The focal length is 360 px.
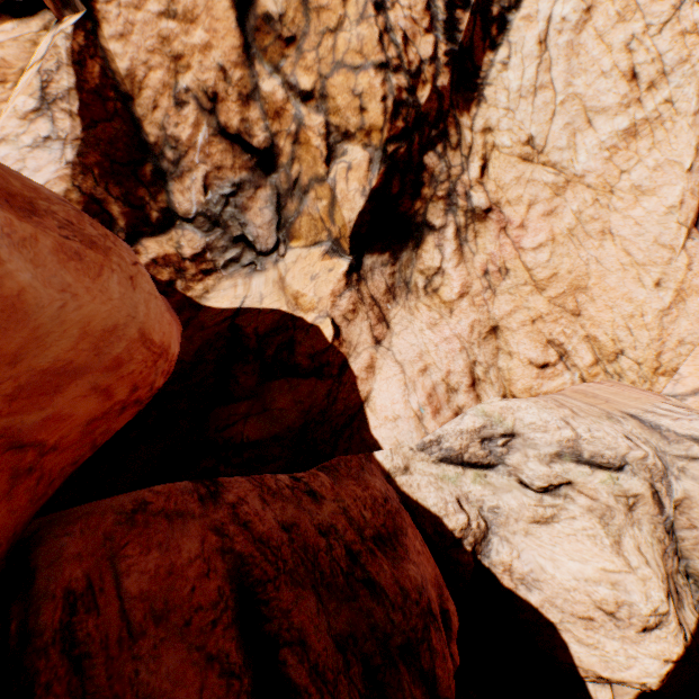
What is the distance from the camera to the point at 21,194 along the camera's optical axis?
13.0 ft

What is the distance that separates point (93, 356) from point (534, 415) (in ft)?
31.2

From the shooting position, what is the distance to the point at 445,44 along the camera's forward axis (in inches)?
467

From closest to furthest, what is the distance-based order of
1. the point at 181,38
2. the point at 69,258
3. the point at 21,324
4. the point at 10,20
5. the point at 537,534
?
the point at 21,324 → the point at 69,258 → the point at 537,534 → the point at 181,38 → the point at 10,20

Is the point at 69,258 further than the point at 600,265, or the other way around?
the point at 600,265

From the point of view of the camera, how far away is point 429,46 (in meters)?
11.7

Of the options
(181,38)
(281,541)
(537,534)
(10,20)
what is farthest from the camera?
(10,20)

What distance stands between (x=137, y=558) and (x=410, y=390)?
26.6 feet

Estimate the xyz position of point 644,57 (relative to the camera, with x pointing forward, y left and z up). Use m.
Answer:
(13.48, -11.01, 10.88)

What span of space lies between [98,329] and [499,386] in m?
11.9

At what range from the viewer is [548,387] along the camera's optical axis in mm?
12688

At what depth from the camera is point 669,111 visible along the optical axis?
1360cm

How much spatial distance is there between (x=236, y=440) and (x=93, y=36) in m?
14.5

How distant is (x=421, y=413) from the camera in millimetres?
11094

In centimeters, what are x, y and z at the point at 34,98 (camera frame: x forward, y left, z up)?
(1152, 1008, 803)

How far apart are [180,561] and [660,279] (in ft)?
54.1

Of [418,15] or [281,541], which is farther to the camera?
[418,15]

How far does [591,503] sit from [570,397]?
2.86 m

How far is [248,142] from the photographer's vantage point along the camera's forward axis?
13102 mm

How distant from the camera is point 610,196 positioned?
1361 centimetres

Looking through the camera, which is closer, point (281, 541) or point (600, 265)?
point (281, 541)

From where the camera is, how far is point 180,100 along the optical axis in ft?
42.4

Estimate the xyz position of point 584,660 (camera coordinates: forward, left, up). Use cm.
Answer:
(817, -534, -705)
